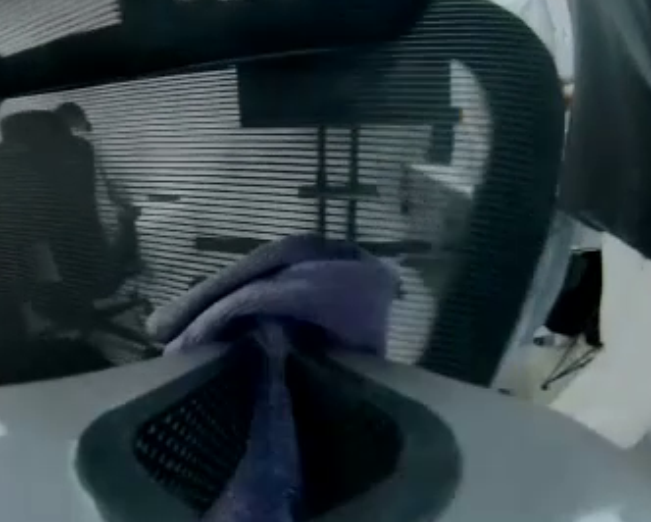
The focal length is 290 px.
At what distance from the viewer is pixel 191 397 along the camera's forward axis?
73mm

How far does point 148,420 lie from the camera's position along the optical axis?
2.29 inches

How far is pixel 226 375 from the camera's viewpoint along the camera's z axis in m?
0.091

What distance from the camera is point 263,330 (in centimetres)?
10.6
